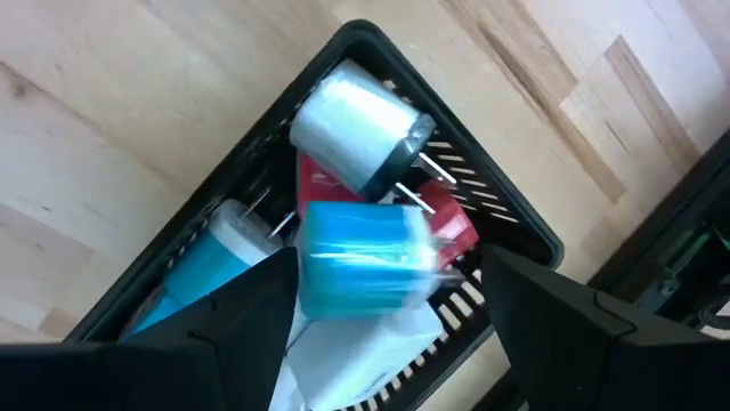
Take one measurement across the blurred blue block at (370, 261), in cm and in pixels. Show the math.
True size ~ 3.4 cm
Endpoints: (370, 204), (370, 316)
Size in pixels = 316 - 204 = 112 px
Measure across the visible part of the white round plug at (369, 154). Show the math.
True size ~ 3.0 cm
Endpoints: (346, 187), (408, 102)
Size in pixels = sqrt((408 - 346)**2 + (187 - 102)**2) = 105 px
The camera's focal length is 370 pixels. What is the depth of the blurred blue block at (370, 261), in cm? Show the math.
Depth = focal length * true size / size in pixels = 370 * 3.4 / 112 = 11.2 cm
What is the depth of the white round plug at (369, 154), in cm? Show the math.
Depth = focal length * true size / size in pixels = 370 * 3.0 / 105 = 10.6 cm
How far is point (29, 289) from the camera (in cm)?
15.1
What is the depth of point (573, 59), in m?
0.173
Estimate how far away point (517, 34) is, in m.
0.164
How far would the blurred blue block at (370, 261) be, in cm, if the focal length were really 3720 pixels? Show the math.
Depth = focal length * true size / size in pixels = 3720 * 3.4 / 112 = 112.9 cm
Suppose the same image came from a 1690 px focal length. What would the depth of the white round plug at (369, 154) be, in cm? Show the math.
Depth = focal length * true size / size in pixels = 1690 * 3.0 / 105 = 48.3 cm
